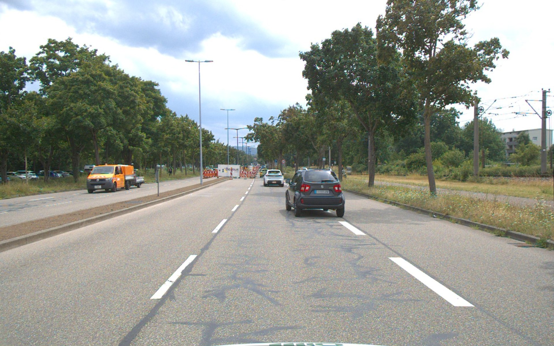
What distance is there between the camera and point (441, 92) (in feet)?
66.3

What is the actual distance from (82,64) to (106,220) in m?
35.8

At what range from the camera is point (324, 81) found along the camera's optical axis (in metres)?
31.7

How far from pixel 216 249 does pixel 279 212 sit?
778cm

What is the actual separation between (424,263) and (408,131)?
25.3 meters

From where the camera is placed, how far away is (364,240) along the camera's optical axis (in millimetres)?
10231

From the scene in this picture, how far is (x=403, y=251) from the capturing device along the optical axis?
350 inches

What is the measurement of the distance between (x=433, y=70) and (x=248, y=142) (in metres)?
61.7

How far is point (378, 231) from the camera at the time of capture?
11727 millimetres

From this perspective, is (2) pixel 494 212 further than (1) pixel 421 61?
No

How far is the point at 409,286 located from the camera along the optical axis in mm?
6205

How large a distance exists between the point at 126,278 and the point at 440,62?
16.1 meters

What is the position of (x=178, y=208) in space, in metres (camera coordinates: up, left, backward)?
(-1.40, 3.99, -18.07)

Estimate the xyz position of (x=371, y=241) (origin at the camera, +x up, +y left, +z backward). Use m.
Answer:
(-1.47, -1.95, -10.09)

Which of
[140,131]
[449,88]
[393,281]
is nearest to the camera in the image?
[393,281]

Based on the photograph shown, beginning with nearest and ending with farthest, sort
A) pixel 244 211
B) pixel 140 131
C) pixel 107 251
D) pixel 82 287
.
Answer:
1. pixel 82 287
2. pixel 107 251
3. pixel 244 211
4. pixel 140 131

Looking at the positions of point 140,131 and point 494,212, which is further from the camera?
point 140,131

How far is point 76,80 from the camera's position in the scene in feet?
142

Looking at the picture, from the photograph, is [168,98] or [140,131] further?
[168,98]

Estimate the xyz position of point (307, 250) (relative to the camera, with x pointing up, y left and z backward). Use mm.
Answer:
(-1458, -489, -8866)

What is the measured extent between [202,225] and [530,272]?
26.9ft

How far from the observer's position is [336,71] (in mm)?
30417

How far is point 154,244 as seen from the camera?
30.5 feet
